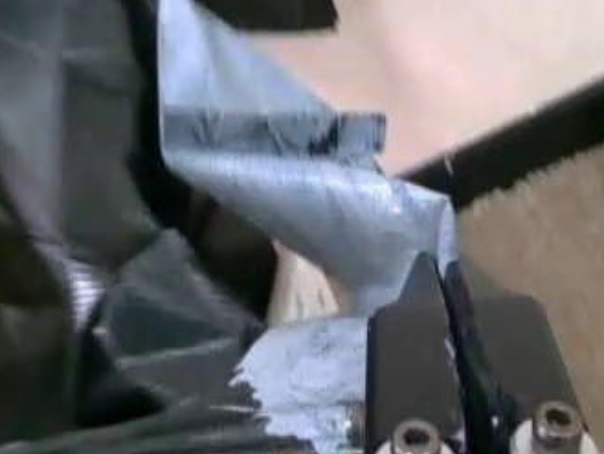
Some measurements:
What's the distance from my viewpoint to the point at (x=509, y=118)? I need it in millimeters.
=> 507 mm
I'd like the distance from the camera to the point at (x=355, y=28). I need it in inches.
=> 18.2 in
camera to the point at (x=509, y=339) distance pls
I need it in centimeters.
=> 10.4 cm
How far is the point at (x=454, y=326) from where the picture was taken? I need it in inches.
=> 4.4 in
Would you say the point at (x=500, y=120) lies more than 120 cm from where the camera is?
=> nope
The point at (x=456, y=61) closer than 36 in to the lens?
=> yep
